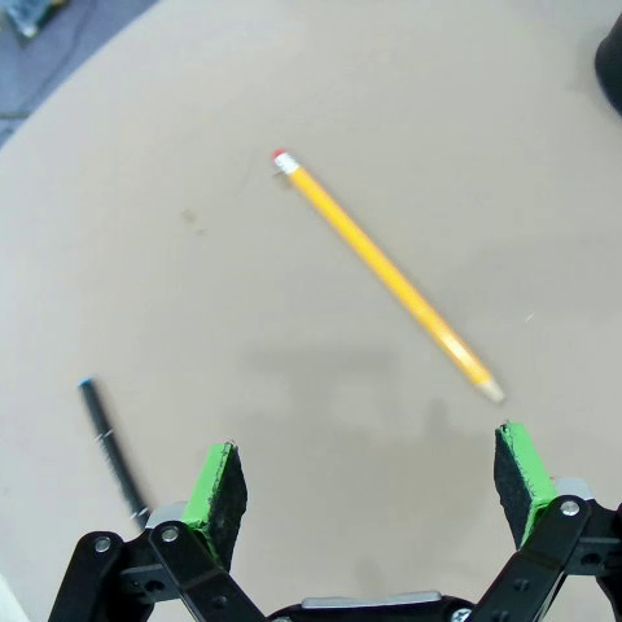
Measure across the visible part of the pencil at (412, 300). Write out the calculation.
Real span ≈ 18.1 cm
Edge pixels: (277, 151), (502, 400)
Span in pixels = √((502 − 277)² + (400 − 151)²) = 336 px
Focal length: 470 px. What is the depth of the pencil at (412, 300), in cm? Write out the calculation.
Depth = focal length × real span ÷ span in pixels = 470 × 18.1 ÷ 336 = 25.3 cm
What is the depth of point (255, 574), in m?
0.24
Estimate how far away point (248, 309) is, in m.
0.25
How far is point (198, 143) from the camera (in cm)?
26.1
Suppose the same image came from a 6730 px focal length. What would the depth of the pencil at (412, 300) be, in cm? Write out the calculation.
Depth = focal length × real span ÷ span in pixels = 6730 × 18.1 ÷ 336 = 362.5 cm
